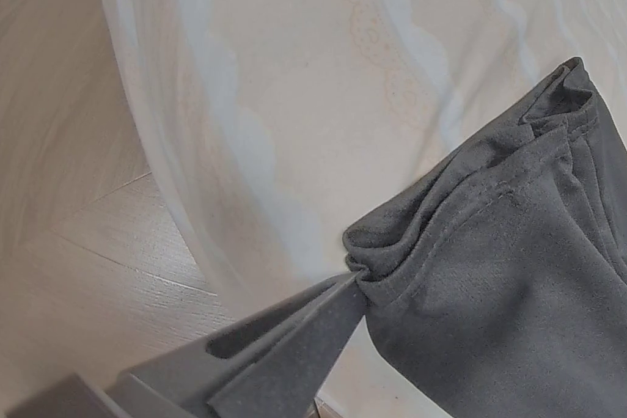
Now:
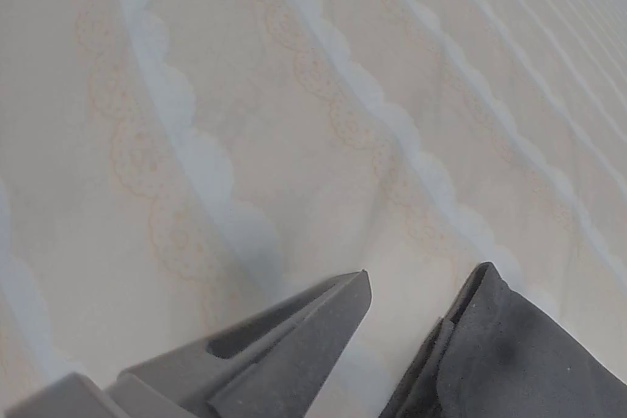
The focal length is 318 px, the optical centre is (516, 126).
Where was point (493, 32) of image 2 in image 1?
out of view
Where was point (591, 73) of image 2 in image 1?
[624, 11]
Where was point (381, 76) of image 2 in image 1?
out of view
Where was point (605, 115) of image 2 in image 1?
out of view
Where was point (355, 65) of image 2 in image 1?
out of view
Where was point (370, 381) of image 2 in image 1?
[531, 64]
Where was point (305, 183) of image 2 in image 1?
out of view
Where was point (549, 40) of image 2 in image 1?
out of view
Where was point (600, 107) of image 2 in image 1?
out of view
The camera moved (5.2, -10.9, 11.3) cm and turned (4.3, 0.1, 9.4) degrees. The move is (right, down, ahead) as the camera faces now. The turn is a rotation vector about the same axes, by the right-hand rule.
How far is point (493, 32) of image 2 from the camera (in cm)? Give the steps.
In image 1: out of view, so can't triangulate
Depth ≈ 24.9 cm
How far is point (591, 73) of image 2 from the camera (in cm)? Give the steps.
In image 1: (624, 11)
Lens distortion: too large to triangulate
Depth ≈ 36.8 cm
